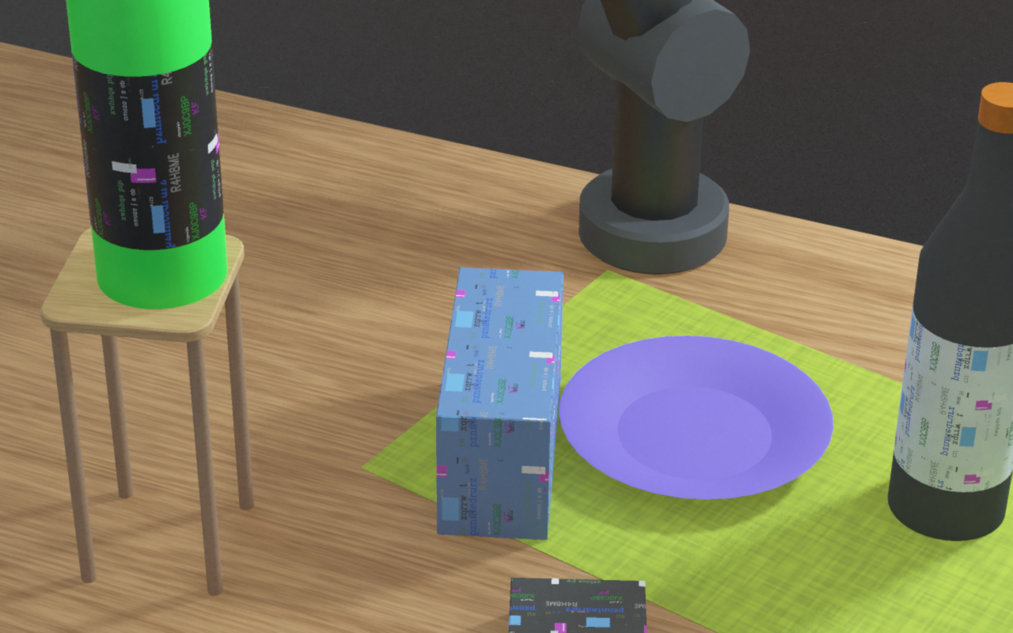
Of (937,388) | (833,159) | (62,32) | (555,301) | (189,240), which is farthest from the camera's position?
(62,32)

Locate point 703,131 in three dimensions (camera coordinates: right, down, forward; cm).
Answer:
(29.9, -28.0, 345.6)

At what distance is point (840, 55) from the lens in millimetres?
3664

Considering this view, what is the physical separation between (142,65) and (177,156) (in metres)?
0.060

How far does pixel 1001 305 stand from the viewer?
1.348 metres

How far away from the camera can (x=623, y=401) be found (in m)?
1.560

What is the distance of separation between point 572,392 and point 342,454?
6.38 inches

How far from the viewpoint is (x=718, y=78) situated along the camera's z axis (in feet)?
5.366

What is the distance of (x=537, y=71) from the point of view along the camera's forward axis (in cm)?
361.0

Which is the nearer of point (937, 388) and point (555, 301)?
point (937, 388)

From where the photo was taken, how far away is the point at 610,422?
5.050ft

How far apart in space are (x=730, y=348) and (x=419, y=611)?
33.1 cm

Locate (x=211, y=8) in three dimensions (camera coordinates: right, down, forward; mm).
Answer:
(-489, -511, 3783)

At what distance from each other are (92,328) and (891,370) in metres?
0.595

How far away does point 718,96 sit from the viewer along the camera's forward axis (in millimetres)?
1645

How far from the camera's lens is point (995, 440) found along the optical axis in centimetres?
140.8

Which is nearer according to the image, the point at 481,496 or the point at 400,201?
the point at 481,496

